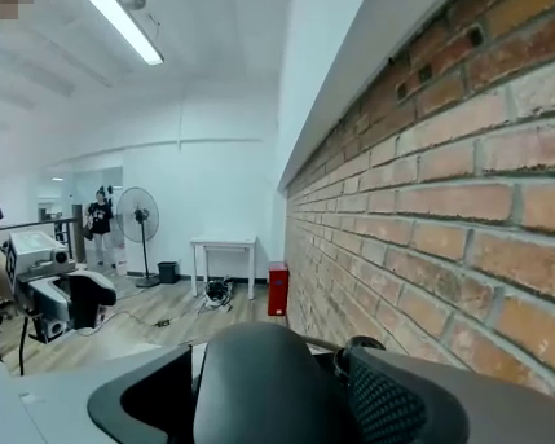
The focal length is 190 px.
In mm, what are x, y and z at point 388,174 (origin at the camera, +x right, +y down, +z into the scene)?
(243, -110, 401)

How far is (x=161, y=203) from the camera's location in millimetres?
2702

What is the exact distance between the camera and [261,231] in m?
2.75

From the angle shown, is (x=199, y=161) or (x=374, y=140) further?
(x=199, y=161)

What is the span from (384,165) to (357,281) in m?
0.30

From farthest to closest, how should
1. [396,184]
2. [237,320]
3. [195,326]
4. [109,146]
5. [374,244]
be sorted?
[109,146] → [237,320] → [195,326] → [374,244] → [396,184]

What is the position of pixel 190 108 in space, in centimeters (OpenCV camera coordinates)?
(-127.4, -176.9, 266.3)

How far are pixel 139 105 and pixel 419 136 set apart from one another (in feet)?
12.62

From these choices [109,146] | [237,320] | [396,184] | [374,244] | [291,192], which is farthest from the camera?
[109,146]

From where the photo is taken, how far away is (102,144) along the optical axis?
260.6 cm

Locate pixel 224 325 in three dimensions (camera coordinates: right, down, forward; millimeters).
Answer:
(-521, 1008, 1686)

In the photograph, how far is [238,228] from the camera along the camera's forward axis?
9.008 ft

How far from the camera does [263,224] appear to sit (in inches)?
108.32

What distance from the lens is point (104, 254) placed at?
2.76 m

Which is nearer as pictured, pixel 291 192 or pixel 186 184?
pixel 291 192

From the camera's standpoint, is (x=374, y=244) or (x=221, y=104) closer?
(x=374, y=244)

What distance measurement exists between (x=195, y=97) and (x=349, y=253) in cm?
323.7

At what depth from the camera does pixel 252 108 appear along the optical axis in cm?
269.5

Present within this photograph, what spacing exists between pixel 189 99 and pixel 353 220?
3226mm

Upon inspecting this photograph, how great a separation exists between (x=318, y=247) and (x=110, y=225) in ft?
11.62

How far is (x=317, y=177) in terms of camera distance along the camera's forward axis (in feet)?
3.43

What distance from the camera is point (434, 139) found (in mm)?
265

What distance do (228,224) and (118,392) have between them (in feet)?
9.15
